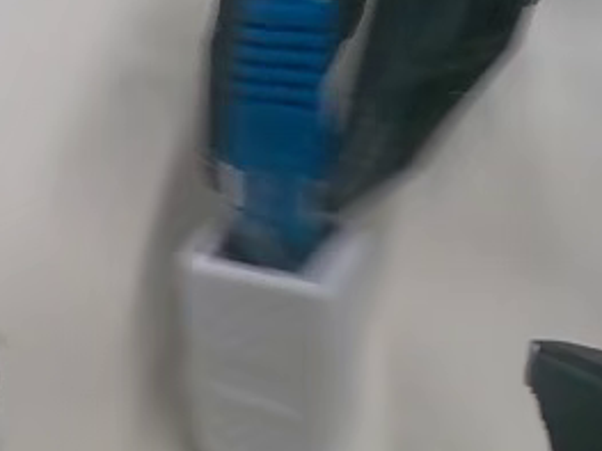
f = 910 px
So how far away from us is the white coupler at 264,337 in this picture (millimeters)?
About 120 mm
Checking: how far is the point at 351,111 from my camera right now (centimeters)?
About 12.3 cm
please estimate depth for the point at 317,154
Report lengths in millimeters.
About 108 mm
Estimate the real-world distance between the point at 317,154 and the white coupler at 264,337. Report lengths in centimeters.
About 2.7 cm
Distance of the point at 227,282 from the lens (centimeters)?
About 11.6 cm
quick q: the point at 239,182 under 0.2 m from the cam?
Yes
